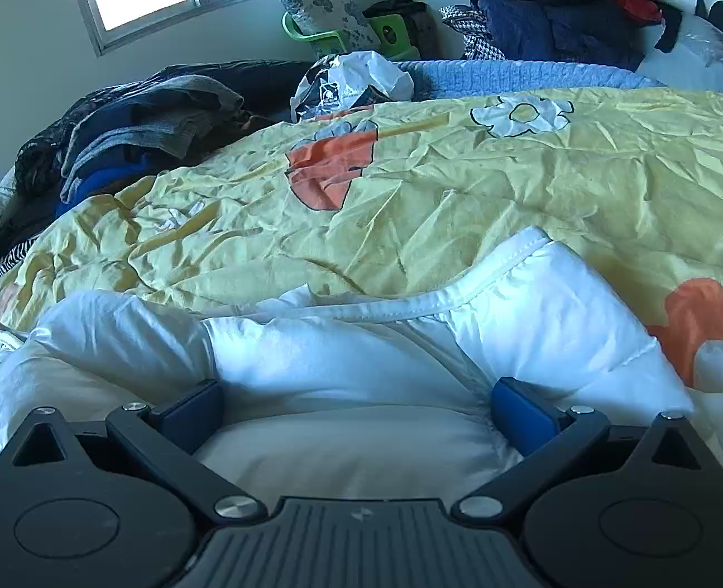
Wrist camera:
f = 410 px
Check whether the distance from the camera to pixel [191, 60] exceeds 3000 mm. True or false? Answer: false
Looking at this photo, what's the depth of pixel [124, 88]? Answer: approximately 709 mm
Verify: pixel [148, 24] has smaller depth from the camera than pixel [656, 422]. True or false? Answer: false
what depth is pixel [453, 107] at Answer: approximately 380 mm
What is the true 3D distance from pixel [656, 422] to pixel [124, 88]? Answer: approximately 982 mm
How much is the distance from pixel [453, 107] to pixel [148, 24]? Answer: approximately 1795 mm
